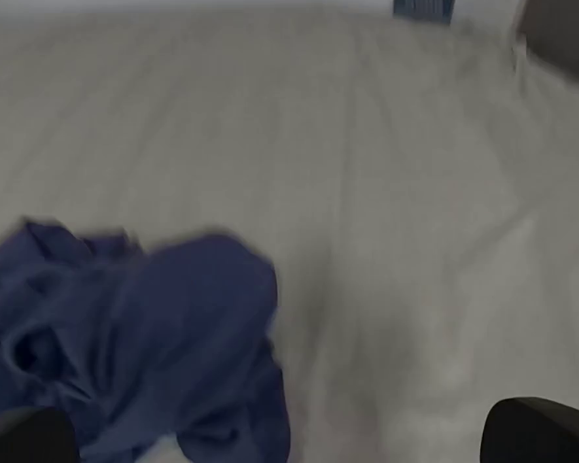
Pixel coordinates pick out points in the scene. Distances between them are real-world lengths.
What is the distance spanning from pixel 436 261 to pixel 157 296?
231 millimetres

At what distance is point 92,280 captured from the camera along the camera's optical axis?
0.196 meters

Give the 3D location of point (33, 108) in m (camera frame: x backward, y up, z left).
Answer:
(-0.418, 0.168, 0.354)

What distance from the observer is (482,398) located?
9.33 inches

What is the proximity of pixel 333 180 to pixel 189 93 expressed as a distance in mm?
231

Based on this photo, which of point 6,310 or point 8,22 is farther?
point 8,22

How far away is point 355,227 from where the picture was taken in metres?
0.329

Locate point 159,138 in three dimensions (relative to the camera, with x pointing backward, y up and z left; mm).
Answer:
(-389, 103, 145)

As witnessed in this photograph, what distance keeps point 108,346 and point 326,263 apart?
183mm

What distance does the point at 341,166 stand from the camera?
0.377 m

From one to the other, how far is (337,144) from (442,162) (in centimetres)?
12.0

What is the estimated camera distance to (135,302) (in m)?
0.189

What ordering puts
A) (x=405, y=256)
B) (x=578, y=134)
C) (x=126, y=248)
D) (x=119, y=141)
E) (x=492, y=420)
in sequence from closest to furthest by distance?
(x=492, y=420)
(x=126, y=248)
(x=405, y=256)
(x=119, y=141)
(x=578, y=134)

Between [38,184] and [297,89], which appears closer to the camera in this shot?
[38,184]

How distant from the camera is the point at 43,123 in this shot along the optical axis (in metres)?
0.399

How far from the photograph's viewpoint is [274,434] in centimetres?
21.2

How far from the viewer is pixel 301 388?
0.792ft

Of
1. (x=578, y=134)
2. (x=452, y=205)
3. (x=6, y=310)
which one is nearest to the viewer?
(x=6, y=310)

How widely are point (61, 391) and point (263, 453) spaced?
12.4 centimetres

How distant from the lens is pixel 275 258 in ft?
0.999

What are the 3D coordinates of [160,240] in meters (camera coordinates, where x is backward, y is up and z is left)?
(-0.307, -0.008, 0.110)

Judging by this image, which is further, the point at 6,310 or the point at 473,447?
the point at 473,447

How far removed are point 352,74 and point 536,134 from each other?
281 millimetres
